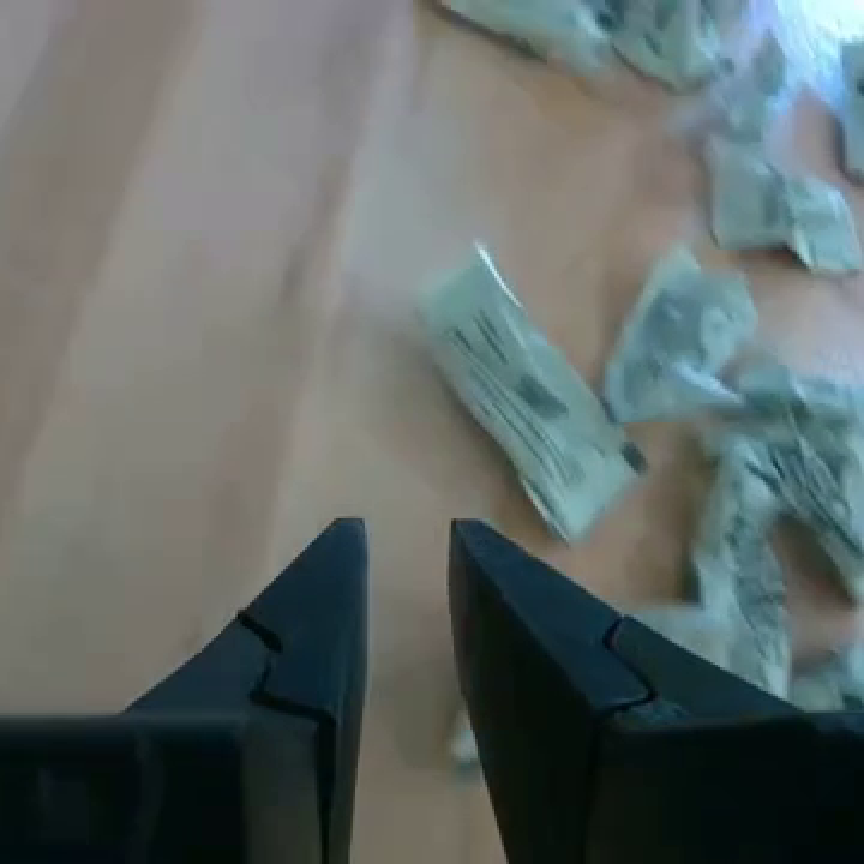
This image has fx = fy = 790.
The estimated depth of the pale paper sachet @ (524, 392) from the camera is 16.3 centimetres.
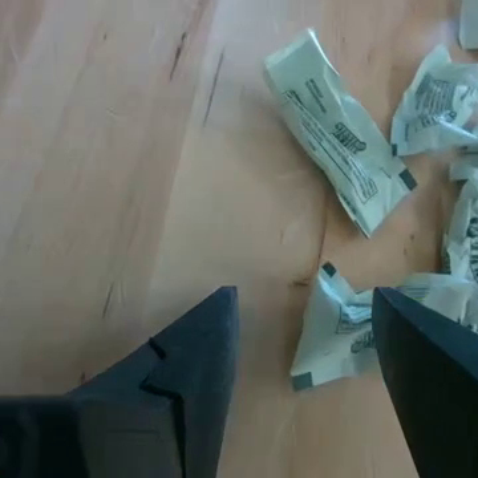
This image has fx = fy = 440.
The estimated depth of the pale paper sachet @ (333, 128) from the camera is 13.3 centimetres.
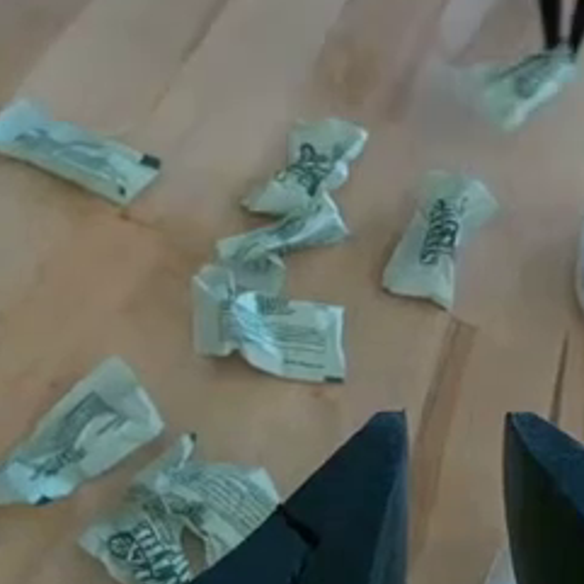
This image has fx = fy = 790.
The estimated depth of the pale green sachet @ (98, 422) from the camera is 22.6 centimetres.
